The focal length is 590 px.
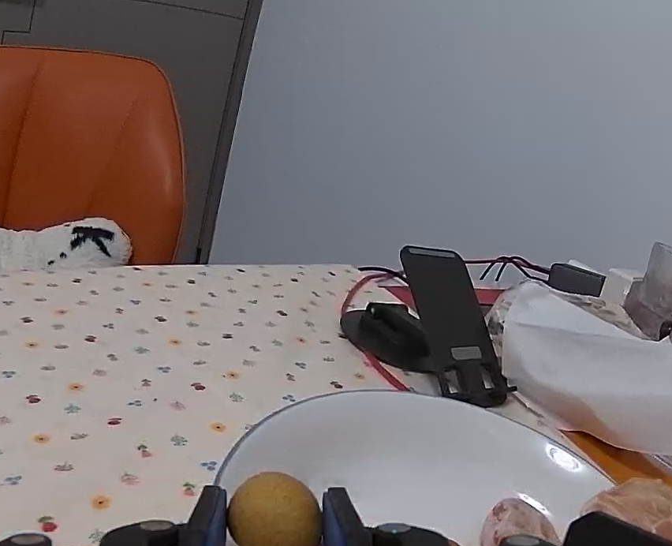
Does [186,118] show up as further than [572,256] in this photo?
Yes

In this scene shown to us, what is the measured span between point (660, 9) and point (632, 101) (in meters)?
0.164

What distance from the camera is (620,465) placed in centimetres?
35.6

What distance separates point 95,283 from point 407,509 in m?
0.276

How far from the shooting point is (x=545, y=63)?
92.3cm

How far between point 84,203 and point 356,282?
348 mm

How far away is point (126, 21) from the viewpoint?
56.49 inches

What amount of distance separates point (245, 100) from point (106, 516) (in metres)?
1.627

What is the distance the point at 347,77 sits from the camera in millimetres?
1334

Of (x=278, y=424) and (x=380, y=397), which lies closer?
(x=278, y=424)

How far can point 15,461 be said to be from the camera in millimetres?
217

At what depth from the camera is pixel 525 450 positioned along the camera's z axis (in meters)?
0.276

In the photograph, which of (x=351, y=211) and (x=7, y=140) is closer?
(x=7, y=140)

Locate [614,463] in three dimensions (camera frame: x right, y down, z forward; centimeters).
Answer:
(19.4, 12.3, 35.6)

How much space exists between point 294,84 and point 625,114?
912 millimetres

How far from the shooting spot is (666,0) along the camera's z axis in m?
0.733

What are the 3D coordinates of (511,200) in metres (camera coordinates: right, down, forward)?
(0.305, -0.133, 0.992)

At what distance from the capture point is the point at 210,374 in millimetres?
327

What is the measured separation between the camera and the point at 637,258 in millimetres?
804

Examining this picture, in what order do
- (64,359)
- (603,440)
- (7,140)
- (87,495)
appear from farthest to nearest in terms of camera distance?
(7,140)
(603,440)
(64,359)
(87,495)

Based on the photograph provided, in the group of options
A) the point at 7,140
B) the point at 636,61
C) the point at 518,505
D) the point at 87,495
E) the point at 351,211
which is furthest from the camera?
the point at 351,211

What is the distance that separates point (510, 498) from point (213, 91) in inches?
63.84

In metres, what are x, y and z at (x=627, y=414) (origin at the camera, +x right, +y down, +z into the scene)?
(0.196, 0.086, 0.348)
